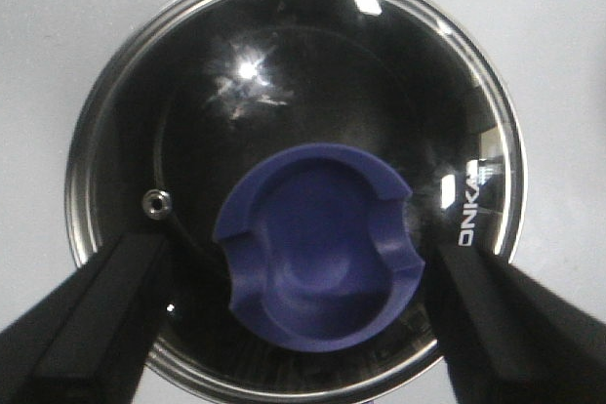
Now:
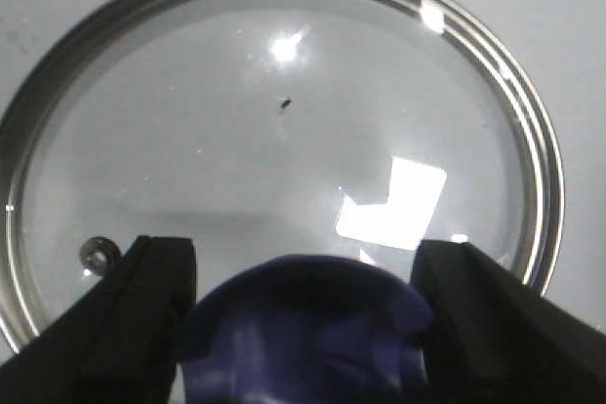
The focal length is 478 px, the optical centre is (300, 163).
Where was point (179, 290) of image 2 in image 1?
on the gripper
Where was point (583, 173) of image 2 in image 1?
[31, 153]
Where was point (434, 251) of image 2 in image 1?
on the gripper
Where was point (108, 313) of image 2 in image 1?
on the gripper
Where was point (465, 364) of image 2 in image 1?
on the gripper
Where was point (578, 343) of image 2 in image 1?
on the gripper
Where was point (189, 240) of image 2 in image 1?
on the gripper
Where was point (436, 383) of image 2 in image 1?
on the gripper
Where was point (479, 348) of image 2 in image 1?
on the gripper
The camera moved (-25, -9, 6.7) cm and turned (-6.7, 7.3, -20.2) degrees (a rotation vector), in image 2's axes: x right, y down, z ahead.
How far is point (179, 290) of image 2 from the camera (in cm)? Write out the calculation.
In image 1: it moves with the camera, so can't triangulate
Estimated depth: about 9.5 cm
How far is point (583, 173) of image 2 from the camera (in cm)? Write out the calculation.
In image 1: (31, 153)
Lens distortion: small
Corrected for the turn = (31, 153) rotated by (6.7, -7.3, 20.2) degrees = (-29, -20)
Disparity in x = -29 - 583 = -612 px
Pixels from centre = -29 - 300 = -329 px
Depth = (focal length * move right - pixels from centre * move ahead) / disparity = (478 * (-25) - (-329) * 6.7) / (-612) = (-11950 - (-2204.3)) / (-612) = -9745.7 / (-612) = 15.9 cm
